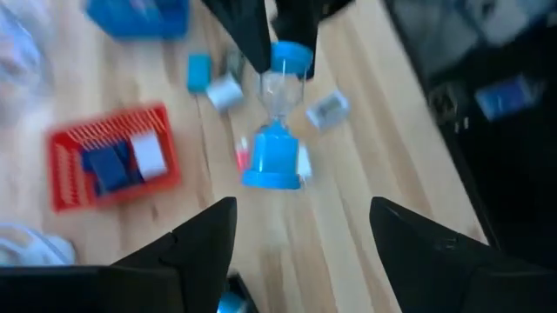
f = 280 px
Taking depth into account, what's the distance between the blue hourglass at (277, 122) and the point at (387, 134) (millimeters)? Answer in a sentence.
My estimate is 297 mm.
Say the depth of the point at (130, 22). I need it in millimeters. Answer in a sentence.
It's 443 mm away.
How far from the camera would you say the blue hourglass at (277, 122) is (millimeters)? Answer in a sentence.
Its depth is about 192 mm.
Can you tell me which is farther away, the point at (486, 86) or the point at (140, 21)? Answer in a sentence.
The point at (486, 86) is deeper.
